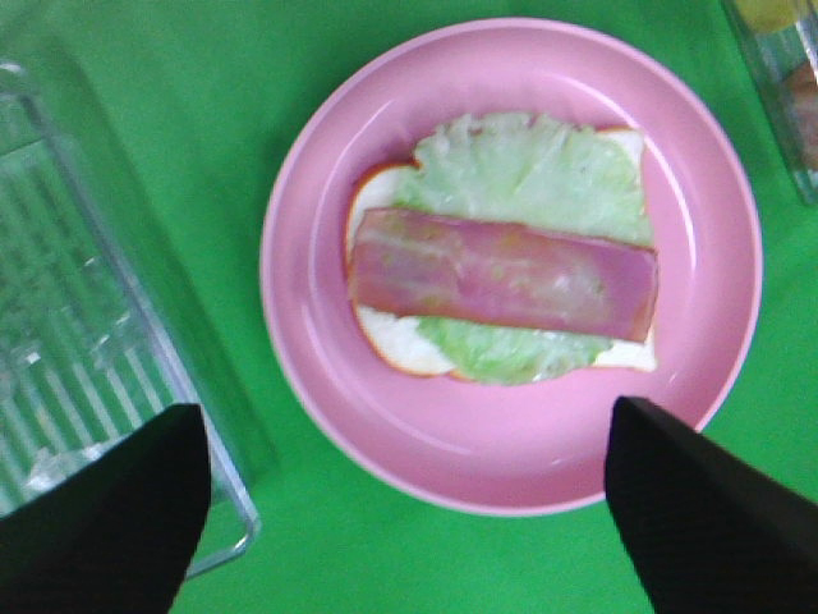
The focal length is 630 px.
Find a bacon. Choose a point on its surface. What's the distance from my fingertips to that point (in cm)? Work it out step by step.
Where the fingertips would meet: pixel (405, 444), depth ≈ 12.1 cm
Bacon: pixel (418, 262), depth ≈ 25.5 cm
Forward = object depth - fingertip depth = 25.5 - 12.1 = 13.4 cm
Right of the fingertips ≈ 0.5 cm
Down from the fingertips ≈ -3.8 cm
Total distance = √(forward² + right² + down²) = √(13.4² + 0.5² + (-3.8)²) = 13.9 cm
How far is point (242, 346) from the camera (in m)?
0.278
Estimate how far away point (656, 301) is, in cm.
26.7
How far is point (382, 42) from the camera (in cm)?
27.5
